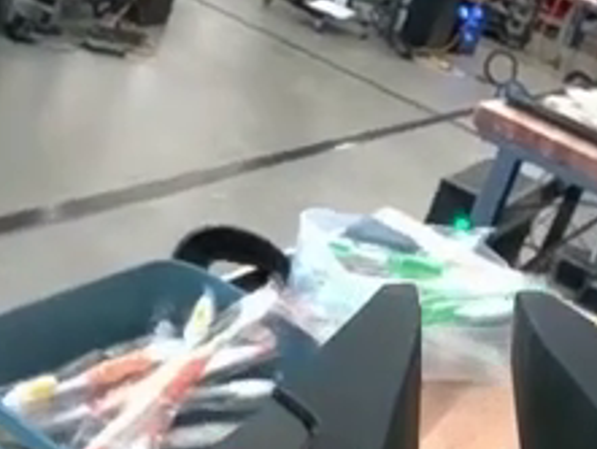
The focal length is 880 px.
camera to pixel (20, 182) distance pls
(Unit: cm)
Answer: 300.5 cm
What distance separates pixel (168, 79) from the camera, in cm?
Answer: 463.5 cm
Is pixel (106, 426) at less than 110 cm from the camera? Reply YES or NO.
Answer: YES
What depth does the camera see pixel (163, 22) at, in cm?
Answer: 550.1 cm
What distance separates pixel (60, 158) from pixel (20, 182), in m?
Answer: 0.308 m
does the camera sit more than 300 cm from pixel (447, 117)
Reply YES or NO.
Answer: YES
